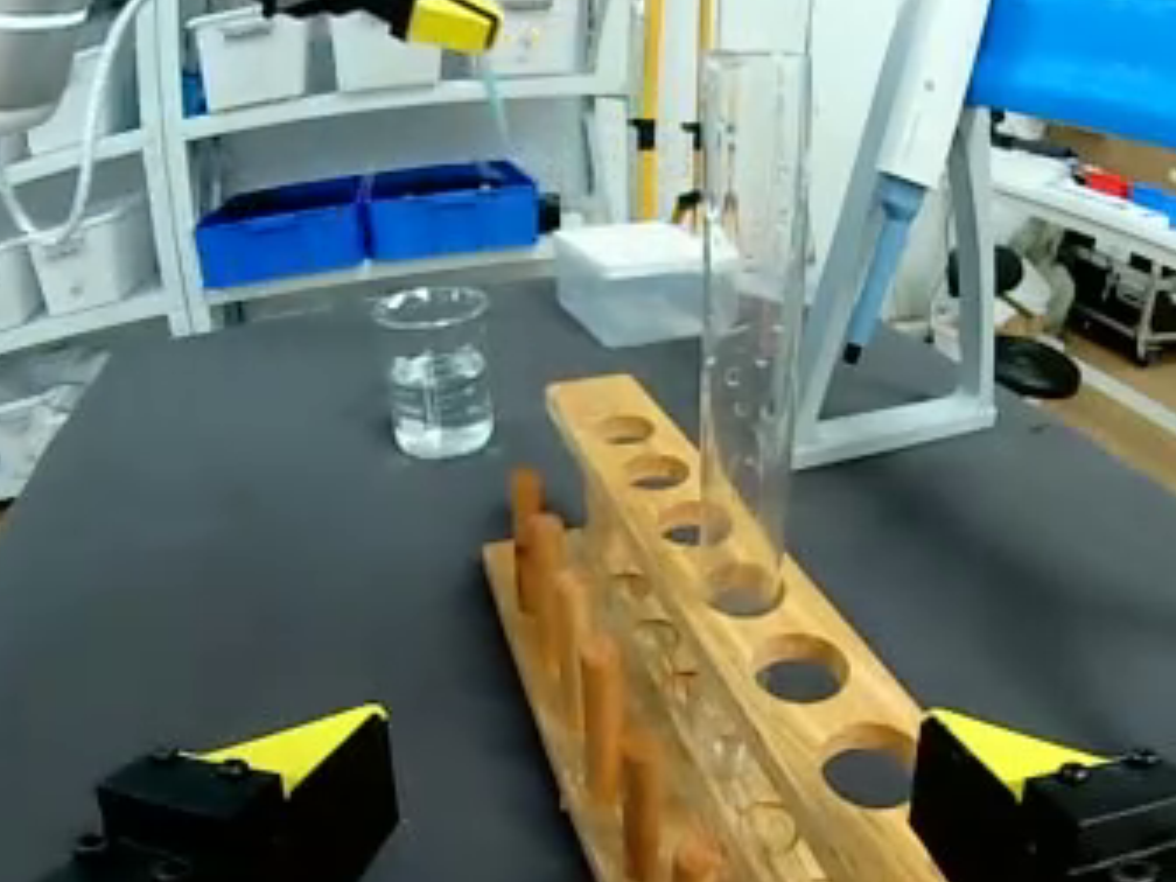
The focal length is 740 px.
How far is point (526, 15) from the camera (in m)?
1.464
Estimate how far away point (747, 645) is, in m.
0.164
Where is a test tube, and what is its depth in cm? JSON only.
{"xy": [757, 89], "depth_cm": 11.4}
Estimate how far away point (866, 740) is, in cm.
14.2
